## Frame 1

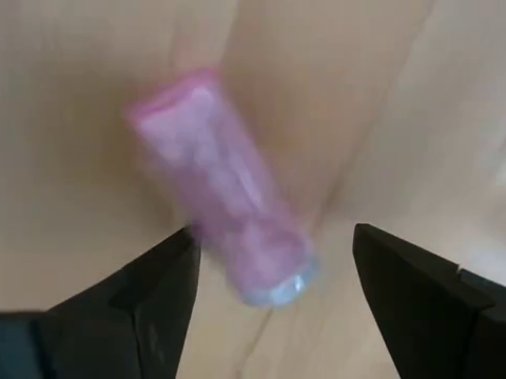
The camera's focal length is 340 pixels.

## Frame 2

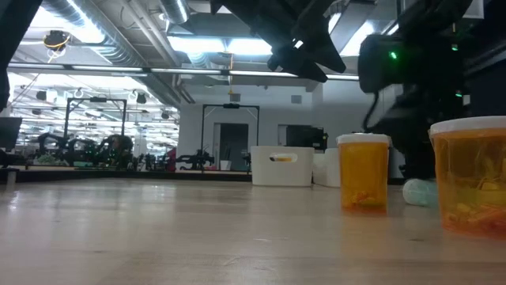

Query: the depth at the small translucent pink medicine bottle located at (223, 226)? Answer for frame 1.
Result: 9.7 centimeters
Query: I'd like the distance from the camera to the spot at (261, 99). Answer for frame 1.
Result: 9.3 centimeters
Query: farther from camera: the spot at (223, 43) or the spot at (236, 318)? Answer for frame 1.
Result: the spot at (236, 318)
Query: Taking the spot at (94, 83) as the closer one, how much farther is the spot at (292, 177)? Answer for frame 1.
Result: 2.3 centimeters
